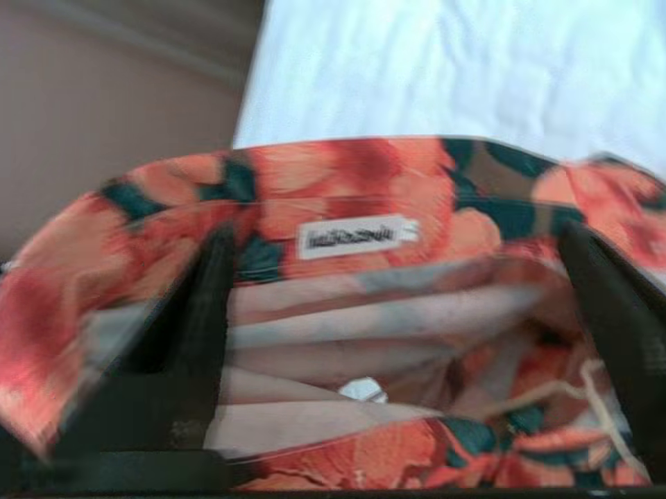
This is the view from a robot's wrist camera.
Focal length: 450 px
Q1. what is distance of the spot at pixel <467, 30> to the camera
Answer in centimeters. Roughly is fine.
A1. 53 centimeters.

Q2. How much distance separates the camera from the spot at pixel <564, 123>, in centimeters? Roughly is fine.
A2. It's roughly 43 centimeters from the lens.

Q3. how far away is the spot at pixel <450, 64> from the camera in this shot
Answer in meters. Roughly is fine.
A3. Roughly 0.54 meters.

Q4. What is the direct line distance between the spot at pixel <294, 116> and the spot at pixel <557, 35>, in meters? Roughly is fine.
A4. 0.40 meters

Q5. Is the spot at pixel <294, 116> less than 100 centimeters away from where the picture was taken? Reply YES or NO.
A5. YES

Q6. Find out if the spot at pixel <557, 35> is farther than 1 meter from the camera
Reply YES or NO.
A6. NO

